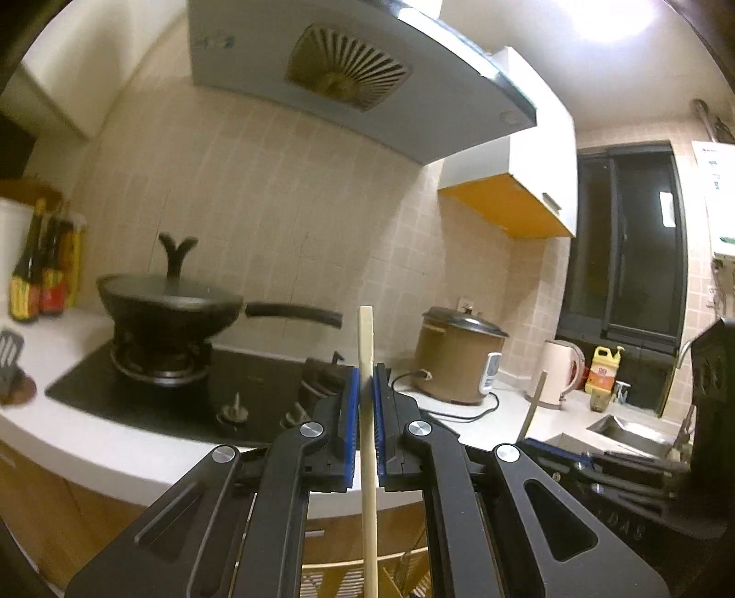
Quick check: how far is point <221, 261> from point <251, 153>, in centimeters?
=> Somewhere around 33.3 centimeters.
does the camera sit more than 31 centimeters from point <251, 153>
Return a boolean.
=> true
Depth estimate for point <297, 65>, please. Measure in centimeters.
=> Depth: 52.8 centimeters.
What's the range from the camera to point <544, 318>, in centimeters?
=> Somewhere near 113.2 centimeters.
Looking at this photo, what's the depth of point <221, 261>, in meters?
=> Estimated at 0.719 meters.
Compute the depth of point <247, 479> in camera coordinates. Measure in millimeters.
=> Looks like 62 millimeters.
